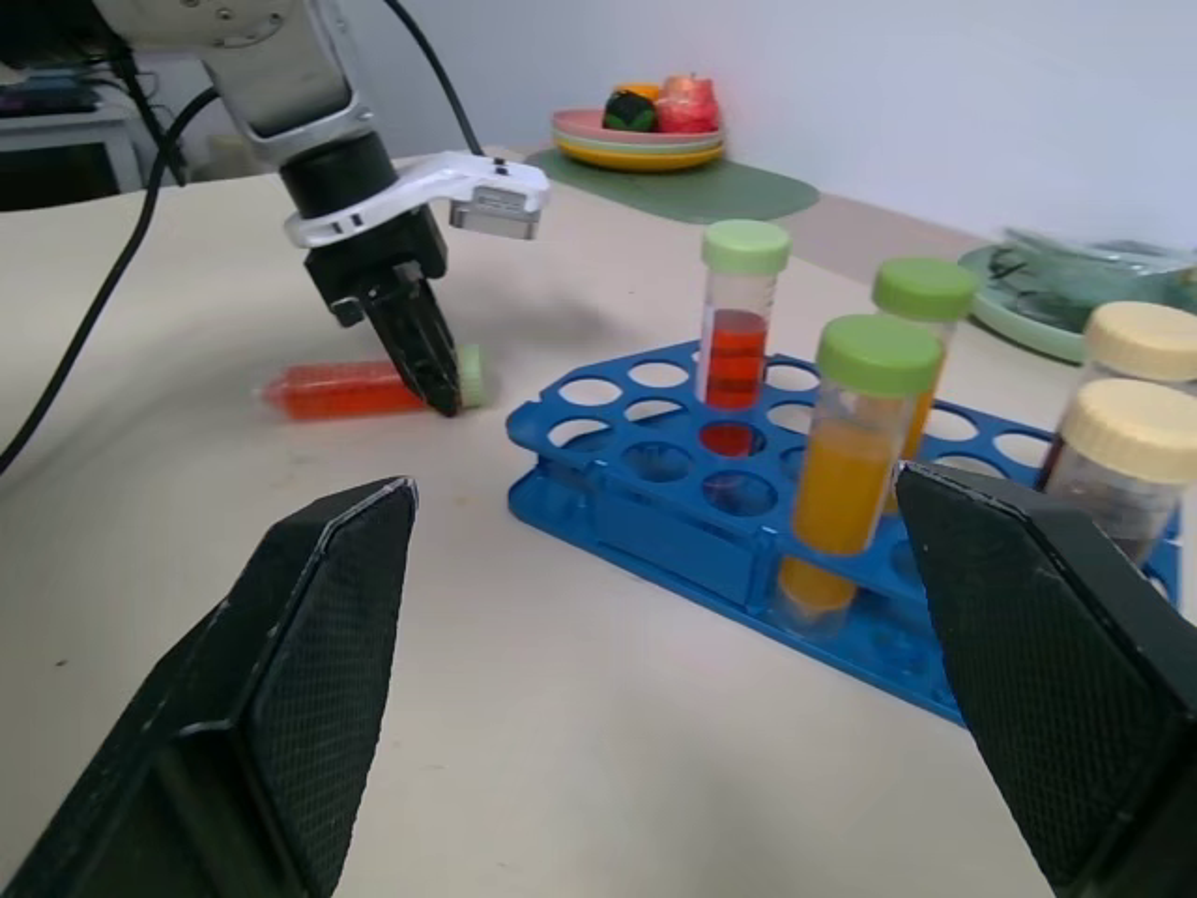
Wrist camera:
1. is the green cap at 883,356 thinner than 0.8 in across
no
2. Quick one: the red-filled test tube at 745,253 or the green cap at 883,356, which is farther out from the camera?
the red-filled test tube
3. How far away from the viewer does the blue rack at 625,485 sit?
10.8 in
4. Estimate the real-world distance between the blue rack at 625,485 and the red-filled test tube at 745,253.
3.9 in
